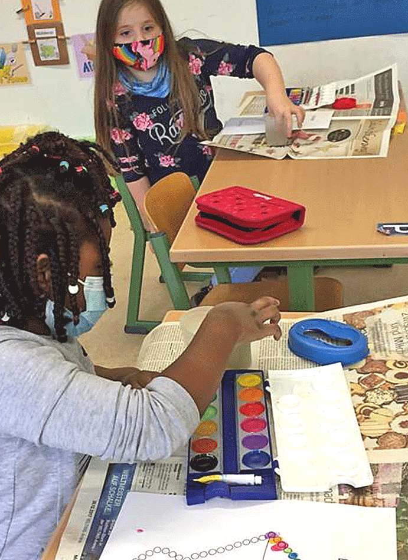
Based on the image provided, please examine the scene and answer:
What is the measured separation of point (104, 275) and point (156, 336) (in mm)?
302

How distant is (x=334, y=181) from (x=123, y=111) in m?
0.75

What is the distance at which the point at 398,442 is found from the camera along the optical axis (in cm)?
80

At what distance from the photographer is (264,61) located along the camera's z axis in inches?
81.4

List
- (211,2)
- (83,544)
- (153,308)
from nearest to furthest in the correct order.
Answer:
(83,544) < (153,308) < (211,2)

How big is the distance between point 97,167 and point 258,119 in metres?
1.34

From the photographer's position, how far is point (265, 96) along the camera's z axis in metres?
2.31

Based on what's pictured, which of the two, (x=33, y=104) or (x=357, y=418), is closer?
(x=357, y=418)

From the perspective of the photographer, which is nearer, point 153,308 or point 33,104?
point 153,308

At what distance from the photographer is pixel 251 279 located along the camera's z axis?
6.24ft

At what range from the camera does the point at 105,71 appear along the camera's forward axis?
199 cm

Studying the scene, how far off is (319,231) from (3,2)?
8.47 ft

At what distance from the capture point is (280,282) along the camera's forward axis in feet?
5.76

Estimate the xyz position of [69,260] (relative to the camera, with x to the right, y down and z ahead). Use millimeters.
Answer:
(-144, -21, 767)

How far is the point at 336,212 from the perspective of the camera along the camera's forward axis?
1.44 metres

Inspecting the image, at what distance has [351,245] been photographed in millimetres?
1288

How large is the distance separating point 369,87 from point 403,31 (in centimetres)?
109

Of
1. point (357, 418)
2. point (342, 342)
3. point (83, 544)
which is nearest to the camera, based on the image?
point (83, 544)

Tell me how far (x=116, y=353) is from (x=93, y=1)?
185 cm

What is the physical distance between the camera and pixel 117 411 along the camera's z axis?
698 mm

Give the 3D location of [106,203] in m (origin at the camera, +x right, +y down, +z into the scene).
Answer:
(-0.11, -0.09, 0.81)

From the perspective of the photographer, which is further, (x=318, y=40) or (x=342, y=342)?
(x=318, y=40)

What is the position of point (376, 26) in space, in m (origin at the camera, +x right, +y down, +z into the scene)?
(0.76, -1.12, 3.15)
